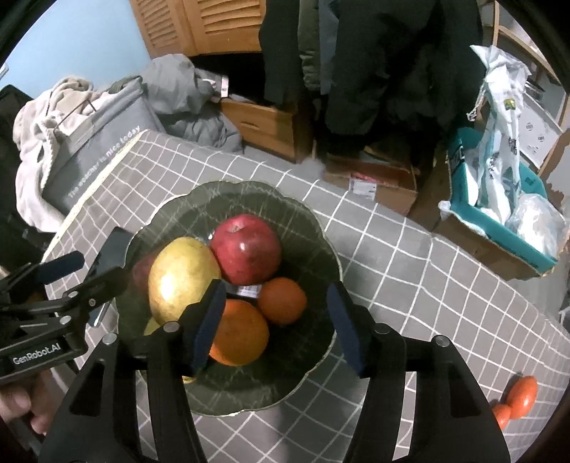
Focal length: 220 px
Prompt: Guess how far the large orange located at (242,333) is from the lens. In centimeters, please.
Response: 16.2 centimeters.

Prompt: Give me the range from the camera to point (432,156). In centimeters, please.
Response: 47.9 centimeters.

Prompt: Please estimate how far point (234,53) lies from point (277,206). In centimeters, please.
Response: 81.6 centimeters.

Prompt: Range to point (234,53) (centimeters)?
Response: 66.8 centimeters.

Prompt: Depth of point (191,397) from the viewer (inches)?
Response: 6.9 inches.

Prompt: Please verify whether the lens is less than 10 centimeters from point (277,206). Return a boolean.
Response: False

